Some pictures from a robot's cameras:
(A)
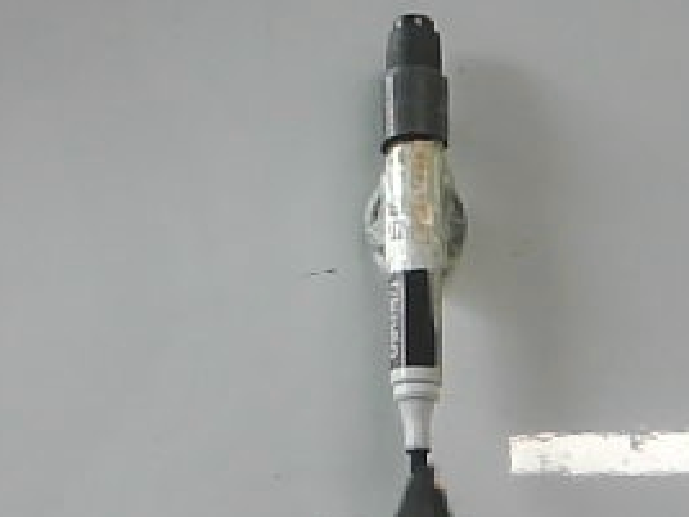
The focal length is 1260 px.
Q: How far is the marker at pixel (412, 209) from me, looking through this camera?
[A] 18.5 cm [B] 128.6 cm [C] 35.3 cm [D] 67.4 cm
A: C
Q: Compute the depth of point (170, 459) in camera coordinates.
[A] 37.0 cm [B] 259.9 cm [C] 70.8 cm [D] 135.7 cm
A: A
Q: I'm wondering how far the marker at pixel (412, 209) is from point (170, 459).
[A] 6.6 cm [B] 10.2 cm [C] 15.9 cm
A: B
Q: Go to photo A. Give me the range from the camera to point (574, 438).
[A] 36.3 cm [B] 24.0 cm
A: A
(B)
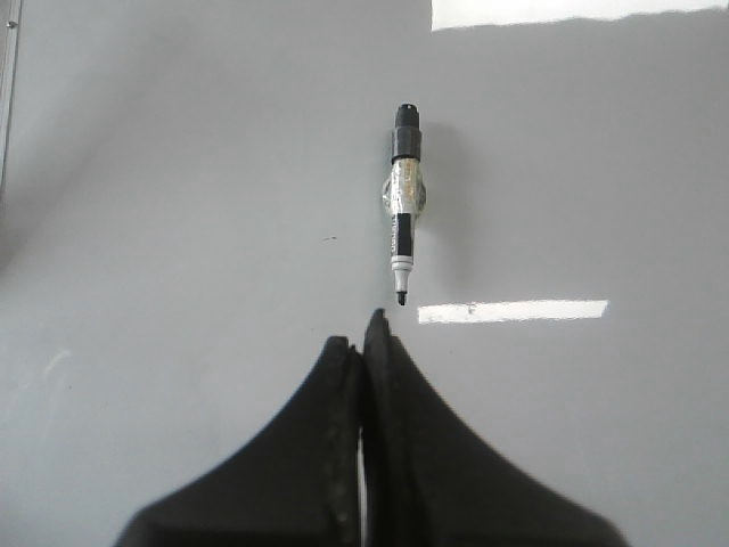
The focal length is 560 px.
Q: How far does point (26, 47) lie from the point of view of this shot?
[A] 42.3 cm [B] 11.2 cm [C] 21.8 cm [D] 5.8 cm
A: A
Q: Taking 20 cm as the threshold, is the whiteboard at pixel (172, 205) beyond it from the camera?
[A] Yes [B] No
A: A
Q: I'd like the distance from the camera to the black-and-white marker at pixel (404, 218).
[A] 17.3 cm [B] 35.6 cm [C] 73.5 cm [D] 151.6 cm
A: B
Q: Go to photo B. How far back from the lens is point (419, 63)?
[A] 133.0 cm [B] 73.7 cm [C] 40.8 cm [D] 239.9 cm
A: C
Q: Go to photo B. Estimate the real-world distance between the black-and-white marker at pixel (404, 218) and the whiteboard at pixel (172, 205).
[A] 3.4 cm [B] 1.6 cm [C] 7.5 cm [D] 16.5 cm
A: D
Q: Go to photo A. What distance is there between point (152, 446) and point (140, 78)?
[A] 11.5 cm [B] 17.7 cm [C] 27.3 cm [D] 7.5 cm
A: A
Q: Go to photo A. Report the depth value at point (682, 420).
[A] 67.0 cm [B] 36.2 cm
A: B
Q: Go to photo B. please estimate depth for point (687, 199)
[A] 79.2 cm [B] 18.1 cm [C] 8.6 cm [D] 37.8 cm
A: D
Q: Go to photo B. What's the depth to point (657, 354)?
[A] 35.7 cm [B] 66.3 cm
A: A
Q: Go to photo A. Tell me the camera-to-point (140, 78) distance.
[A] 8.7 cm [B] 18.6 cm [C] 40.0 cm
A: C
